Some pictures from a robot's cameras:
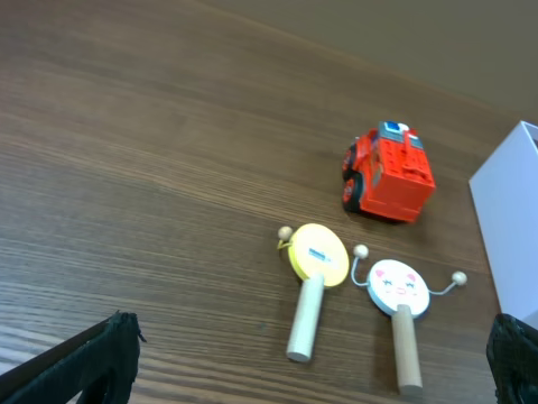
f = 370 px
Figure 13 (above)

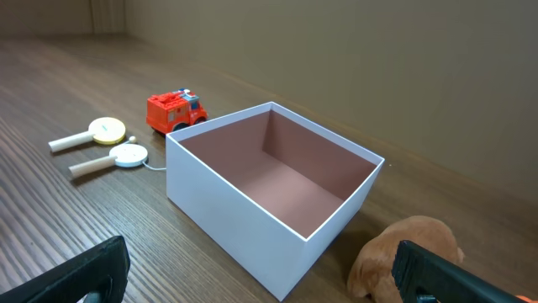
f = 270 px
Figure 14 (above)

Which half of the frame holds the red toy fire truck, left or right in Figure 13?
right
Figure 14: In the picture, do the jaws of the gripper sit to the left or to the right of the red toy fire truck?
right
